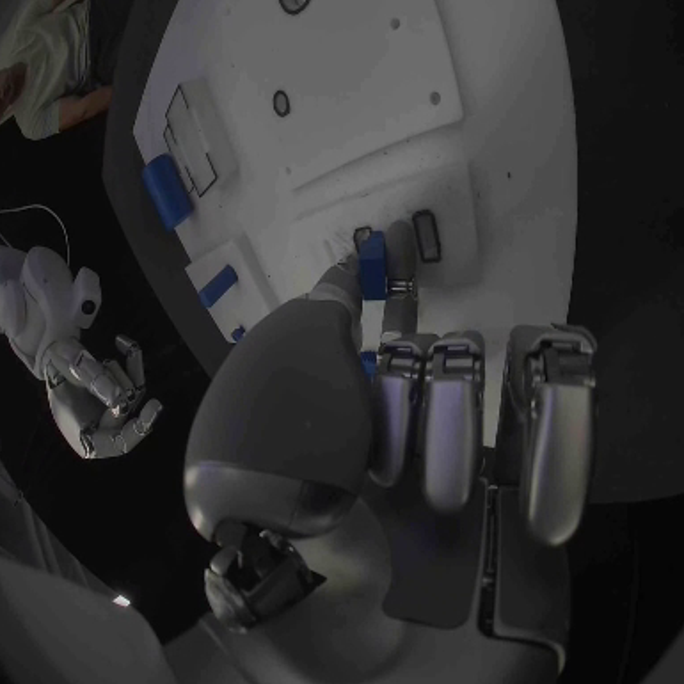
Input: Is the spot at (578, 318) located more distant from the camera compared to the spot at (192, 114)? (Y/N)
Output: N.
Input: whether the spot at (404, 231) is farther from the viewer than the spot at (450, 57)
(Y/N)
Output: Y.
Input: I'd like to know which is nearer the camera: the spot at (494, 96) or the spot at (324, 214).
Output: The spot at (494, 96).
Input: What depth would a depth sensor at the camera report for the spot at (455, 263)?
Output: About 0.107 m.
